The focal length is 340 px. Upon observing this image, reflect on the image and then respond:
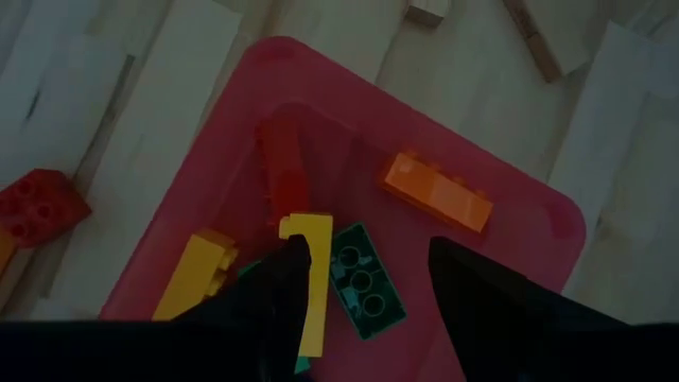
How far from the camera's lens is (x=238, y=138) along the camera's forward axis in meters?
0.212

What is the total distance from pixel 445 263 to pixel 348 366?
0.525 feet

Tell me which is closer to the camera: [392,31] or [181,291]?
[181,291]

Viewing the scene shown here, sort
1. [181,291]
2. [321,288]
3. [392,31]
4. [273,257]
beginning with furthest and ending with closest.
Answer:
[392,31] > [181,291] > [321,288] > [273,257]

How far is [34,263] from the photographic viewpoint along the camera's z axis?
0.661ft

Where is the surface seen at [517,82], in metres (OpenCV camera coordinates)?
(0.121, -0.077, 0.235)

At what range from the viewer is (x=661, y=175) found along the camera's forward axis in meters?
0.248

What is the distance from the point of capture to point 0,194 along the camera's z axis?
0.182m

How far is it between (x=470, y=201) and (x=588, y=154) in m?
0.114

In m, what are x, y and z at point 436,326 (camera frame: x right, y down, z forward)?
(0.063, 0.088, 0.229)

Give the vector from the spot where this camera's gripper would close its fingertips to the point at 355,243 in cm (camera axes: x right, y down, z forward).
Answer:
(-0.2, 1.0, 9.2)

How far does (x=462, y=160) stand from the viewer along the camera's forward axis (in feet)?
0.589

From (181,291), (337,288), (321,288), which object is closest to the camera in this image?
(321,288)

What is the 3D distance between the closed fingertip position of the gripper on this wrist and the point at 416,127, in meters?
0.083

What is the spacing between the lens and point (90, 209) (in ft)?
0.671

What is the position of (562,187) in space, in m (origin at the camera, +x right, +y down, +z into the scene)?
(0.155, -0.005, 0.240)

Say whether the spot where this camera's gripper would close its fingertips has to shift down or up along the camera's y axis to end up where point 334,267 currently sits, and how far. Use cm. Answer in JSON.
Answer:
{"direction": "down", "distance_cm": 2.3}

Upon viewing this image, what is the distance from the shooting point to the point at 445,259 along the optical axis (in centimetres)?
9.3

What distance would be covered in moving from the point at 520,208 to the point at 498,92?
0.081 meters

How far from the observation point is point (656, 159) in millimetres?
248

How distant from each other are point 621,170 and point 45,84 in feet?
1.256

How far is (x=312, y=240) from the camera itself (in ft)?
0.499

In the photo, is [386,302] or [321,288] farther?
[386,302]

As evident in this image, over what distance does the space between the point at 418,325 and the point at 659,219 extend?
19.5cm

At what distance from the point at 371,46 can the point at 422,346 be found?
0.201 metres

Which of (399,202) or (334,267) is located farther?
(399,202)

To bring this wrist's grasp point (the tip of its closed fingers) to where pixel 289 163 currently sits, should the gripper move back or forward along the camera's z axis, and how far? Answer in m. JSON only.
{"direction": "forward", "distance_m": 0.075}
